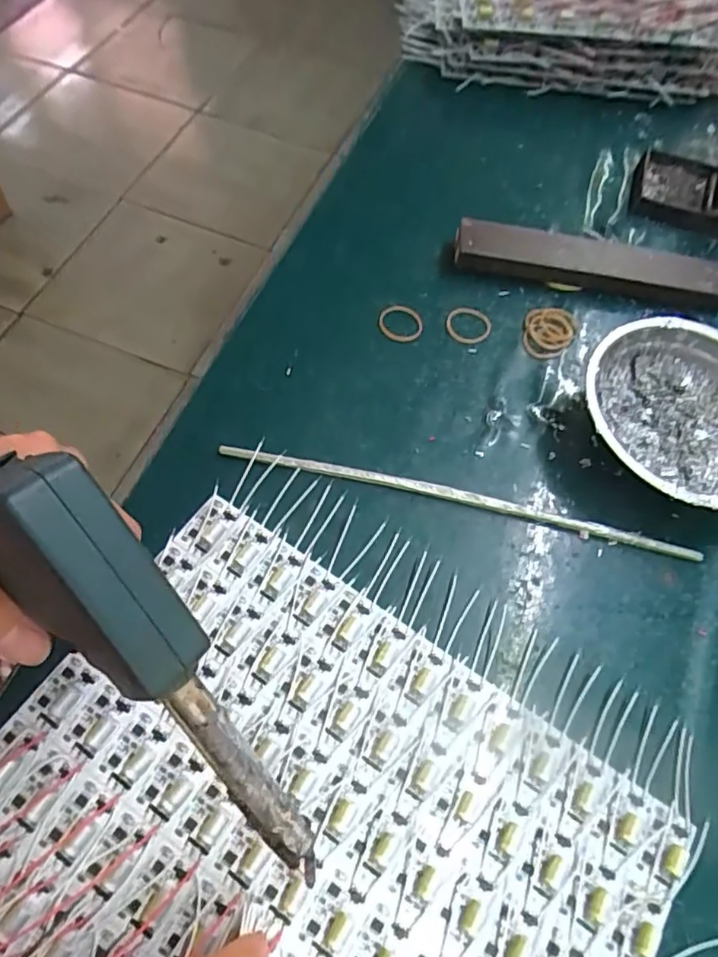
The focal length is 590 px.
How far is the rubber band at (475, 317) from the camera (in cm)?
40.4
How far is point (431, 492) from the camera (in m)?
0.337
